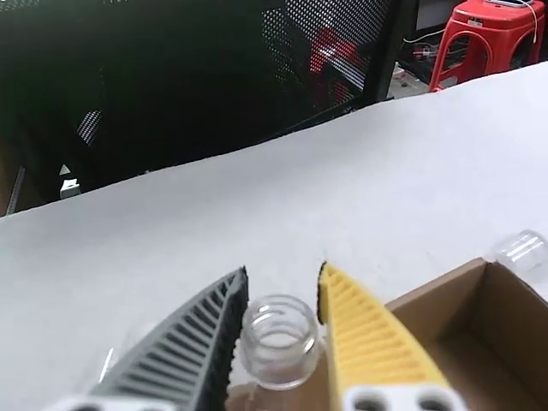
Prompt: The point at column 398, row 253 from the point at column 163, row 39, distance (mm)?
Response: 275 mm.

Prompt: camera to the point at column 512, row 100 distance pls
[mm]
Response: 387 mm.

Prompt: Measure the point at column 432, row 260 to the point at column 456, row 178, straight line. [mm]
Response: 91 mm.

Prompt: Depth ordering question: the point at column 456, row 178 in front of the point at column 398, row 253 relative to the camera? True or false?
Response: False.

